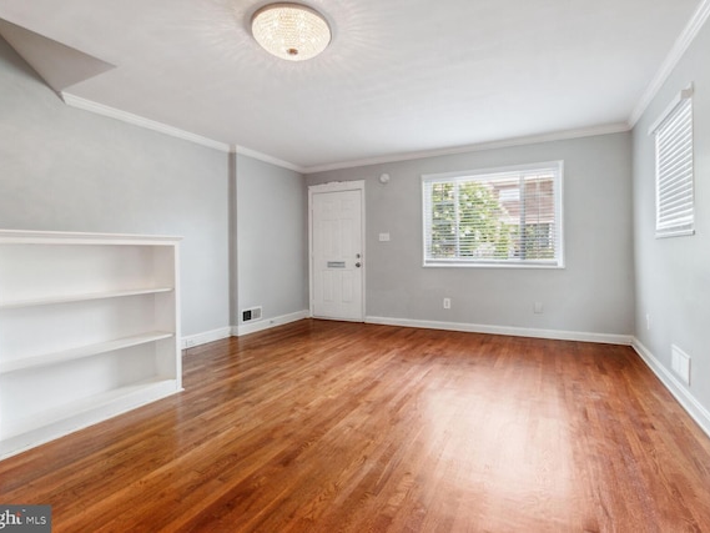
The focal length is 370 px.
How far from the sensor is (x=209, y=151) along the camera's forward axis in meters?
4.56

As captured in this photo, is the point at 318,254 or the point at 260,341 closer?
the point at 260,341

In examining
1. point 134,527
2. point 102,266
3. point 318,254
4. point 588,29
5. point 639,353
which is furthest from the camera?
point 318,254

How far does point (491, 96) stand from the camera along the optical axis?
321 centimetres

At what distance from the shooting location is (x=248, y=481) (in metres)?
1.75

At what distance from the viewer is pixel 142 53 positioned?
257 cm

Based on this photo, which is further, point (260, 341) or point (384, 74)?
point (260, 341)

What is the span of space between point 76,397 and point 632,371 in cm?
436

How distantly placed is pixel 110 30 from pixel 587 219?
465cm

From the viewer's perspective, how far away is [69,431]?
229cm

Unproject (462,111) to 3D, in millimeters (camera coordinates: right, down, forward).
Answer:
(1046, -1506, 3564)

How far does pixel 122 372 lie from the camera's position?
9.26 feet

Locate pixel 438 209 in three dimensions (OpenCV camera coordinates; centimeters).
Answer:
(116, -79, 507)

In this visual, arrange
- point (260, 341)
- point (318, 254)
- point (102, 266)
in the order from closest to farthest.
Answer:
point (102, 266), point (260, 341), point (318, 254)

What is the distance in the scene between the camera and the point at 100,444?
7.00ft

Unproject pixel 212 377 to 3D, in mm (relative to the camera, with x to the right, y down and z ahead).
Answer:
(-1226, 959, 3219)

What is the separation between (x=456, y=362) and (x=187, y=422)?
2353 mm

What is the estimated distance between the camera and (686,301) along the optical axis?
8.05 feet

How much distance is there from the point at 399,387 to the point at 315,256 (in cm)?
341

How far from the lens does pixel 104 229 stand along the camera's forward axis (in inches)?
139

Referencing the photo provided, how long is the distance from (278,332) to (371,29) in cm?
375

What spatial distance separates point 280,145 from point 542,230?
11.2ft

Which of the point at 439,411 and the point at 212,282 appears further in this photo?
the point at 212,282
